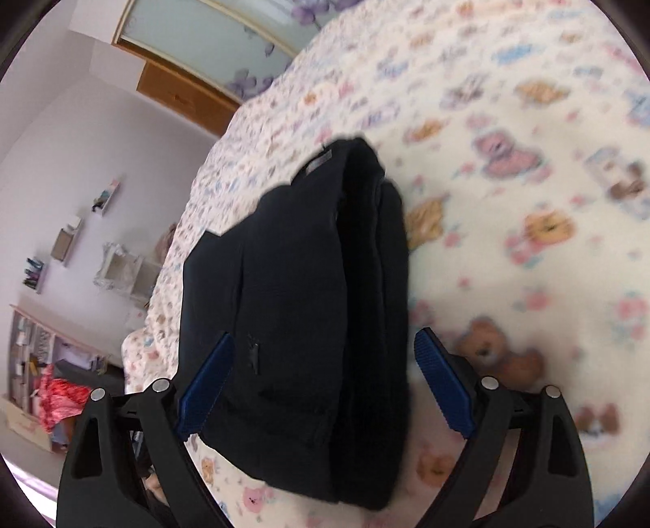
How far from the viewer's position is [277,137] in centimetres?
43.0

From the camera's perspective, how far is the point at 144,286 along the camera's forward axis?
5.733ft

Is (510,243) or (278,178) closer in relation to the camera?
(510,243)

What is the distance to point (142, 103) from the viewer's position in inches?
81.11

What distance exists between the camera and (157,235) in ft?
6.98

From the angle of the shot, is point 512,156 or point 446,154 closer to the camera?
point 512,156

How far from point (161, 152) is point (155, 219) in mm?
869

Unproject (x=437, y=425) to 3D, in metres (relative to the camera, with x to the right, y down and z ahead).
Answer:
(0.049, 0.069, 0.084)

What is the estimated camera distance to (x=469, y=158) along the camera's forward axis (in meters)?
0.12

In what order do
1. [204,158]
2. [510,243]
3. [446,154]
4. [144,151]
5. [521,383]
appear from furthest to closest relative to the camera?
[204,158] → [144,151] → [446,154] → [510,243] → [521,383]

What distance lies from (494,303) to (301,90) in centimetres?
70.5

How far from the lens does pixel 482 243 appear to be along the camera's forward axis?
0.10 meters

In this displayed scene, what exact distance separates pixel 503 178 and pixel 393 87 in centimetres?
17.8

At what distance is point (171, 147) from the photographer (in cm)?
235.6

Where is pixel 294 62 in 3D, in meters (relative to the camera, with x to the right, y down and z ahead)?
(-0.130, -0.857, 0.806)

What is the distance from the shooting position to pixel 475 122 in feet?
0.40

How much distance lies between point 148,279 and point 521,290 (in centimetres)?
234.3
